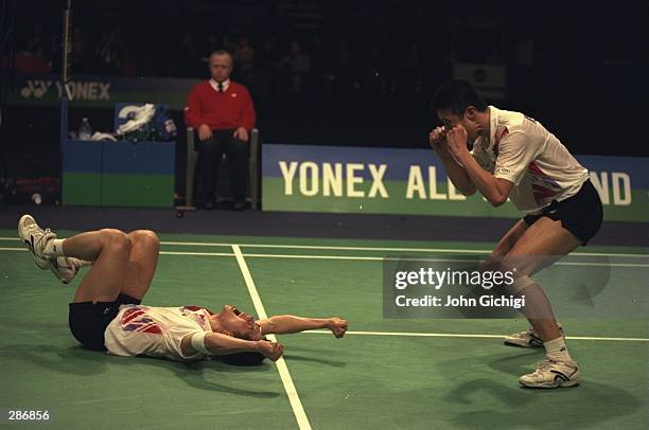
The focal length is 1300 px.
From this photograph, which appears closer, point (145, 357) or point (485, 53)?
point (145, 357)

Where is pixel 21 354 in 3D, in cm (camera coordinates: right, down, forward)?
(-173, 80, 739)

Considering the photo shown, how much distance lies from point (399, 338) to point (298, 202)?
18.1 ft

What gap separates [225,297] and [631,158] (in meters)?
6.31

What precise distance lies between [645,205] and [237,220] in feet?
14.4

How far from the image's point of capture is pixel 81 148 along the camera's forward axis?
13.5 meters

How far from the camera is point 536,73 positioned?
84.5ft

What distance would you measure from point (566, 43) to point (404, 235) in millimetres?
14626

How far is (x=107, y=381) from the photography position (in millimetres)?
6836

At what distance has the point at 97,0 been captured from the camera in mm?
25391

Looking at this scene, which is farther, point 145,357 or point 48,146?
point 48,146

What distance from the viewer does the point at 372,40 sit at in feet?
85.1

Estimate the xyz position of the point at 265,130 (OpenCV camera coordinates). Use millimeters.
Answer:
(-994, -1423, 21891)

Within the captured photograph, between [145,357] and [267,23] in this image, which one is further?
[267,23]

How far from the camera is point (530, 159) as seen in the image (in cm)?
709

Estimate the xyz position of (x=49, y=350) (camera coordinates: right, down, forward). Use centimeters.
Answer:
(-160, 78, 752)

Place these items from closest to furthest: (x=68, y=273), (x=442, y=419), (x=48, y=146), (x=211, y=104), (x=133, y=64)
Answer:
(x=442, y=419) < (x=68, y=273) < (x=211, y=104) < (x=48, y=146) < (x=133, y=64)

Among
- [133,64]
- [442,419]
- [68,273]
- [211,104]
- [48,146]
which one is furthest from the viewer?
[133,64]

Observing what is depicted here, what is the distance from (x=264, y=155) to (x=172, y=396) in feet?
23.6

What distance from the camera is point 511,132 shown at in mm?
7059

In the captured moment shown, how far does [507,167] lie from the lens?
6980mm

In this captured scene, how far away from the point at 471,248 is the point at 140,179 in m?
3.78

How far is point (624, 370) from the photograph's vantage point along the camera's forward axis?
24.8ft
